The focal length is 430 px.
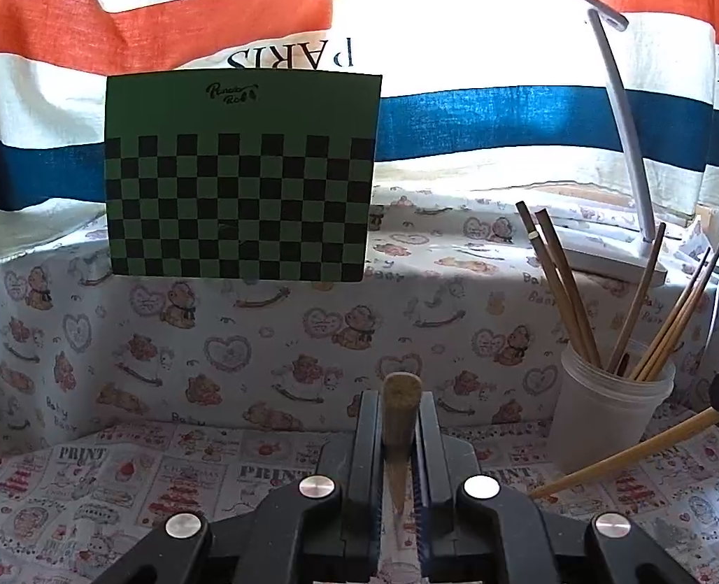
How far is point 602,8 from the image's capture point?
27.0 centimetres

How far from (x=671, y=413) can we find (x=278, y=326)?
414mm

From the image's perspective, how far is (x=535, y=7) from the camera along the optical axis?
0.32m

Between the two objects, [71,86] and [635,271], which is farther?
[635,271]

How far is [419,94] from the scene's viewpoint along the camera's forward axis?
37.2 centimetres

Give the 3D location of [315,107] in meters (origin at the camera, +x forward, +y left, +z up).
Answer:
(0.230, 0.026, 0.106)

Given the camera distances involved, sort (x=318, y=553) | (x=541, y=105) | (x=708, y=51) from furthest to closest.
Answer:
(x=541, y=105), (x=708, y=51), (x=318, y=553)

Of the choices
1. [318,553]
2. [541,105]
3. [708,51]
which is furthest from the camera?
[541,105]

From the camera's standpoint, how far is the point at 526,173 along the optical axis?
0.40 meters

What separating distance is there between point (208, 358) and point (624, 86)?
1.415 feet

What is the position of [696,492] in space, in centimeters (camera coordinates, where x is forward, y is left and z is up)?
(25.6, -28.8, -17.6)

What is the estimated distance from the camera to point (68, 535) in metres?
0.20

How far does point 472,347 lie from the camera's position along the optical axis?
33.1 cm

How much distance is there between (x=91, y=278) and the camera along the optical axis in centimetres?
27.9

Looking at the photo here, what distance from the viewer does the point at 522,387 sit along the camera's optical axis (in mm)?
352

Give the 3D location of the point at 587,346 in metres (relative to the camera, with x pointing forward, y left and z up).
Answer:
(0.268, -0.158, -0.038)

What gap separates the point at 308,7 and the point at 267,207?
0.22 metres

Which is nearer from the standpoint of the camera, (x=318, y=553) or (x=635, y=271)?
(x=318, y=553)

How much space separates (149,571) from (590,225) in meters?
0.49

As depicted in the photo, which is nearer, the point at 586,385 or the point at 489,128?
the point at 586,385

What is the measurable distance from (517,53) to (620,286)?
0.783 feet

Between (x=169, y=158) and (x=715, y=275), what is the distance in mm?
526

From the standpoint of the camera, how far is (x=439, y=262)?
0.33 m
